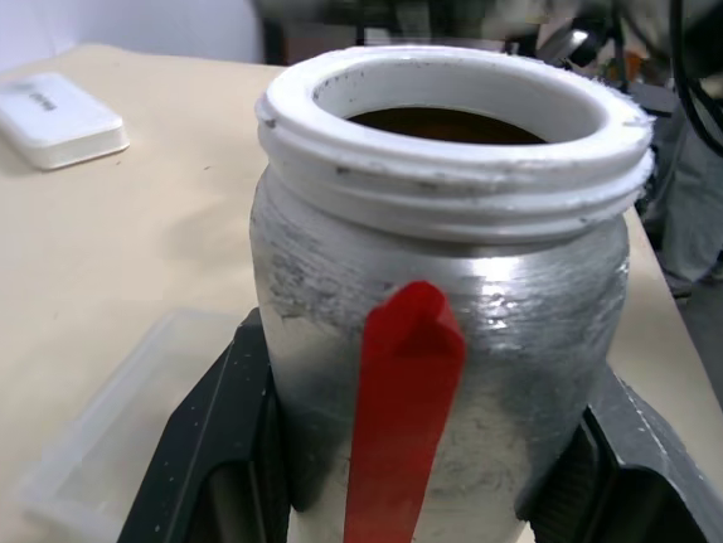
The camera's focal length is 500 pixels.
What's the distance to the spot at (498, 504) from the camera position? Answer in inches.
2.5 inches

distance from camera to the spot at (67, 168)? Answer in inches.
15.7 inches

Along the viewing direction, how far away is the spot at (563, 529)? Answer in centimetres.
6.5 centimetres

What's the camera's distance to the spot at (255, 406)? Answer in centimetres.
6.3 centimetres

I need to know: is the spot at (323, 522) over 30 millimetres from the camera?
yes

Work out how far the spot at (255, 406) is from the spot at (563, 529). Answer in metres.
0.044 metres

